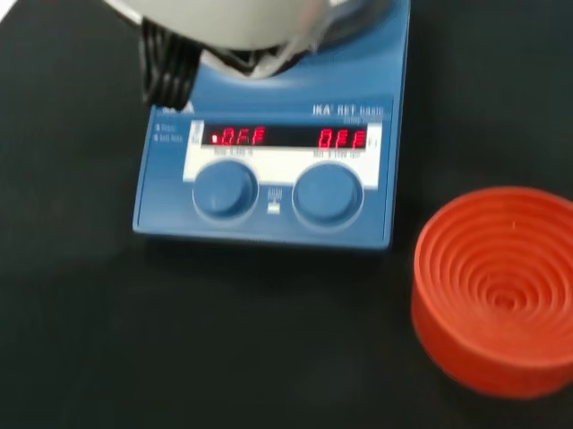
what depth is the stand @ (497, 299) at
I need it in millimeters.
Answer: The stand @ (497, 299) sits about 284 mm away.
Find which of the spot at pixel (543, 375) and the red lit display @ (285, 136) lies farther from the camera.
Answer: The red lit display @ (285, 136), I'd say.
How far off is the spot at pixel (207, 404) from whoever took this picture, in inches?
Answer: The depth is 11.6 in.
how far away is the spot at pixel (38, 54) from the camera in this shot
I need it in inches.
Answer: The depth is 19.2 in.
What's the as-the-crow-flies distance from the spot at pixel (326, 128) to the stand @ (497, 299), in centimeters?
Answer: 13.6 cm
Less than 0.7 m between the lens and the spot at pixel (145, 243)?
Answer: yes
